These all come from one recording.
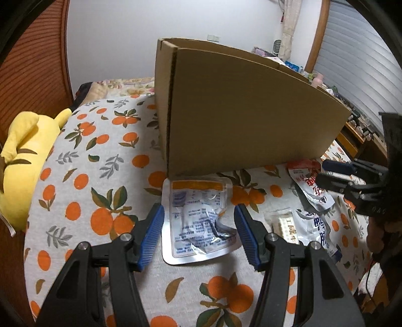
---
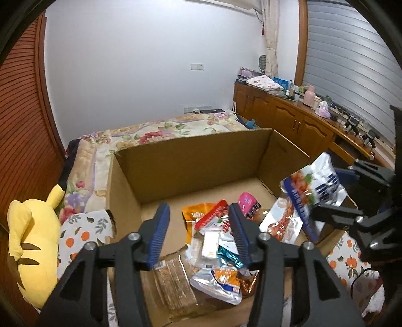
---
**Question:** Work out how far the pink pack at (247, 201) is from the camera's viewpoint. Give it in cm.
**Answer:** 26.6

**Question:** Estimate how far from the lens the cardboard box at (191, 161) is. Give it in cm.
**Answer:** 26.8

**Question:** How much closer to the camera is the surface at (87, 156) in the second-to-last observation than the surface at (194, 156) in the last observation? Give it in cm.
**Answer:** 10.4

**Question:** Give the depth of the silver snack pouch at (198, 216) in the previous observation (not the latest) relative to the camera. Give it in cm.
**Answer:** 12.2

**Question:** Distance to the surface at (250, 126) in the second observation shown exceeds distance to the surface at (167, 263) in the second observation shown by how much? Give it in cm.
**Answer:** 162.3

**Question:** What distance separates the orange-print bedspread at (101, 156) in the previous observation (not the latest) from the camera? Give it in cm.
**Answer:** 16.4

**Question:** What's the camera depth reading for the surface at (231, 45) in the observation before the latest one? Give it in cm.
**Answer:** 161.3

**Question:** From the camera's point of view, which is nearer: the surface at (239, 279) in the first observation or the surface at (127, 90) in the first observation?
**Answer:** surface at (239, 279) in the first observation

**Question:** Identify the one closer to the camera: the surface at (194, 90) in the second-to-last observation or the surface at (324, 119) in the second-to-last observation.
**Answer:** surface at (194, 90) in the second-to-last observation

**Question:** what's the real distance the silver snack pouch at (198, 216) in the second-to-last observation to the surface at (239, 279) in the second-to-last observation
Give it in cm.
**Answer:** 6.8

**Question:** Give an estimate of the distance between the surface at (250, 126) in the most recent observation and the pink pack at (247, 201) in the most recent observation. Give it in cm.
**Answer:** 172.1

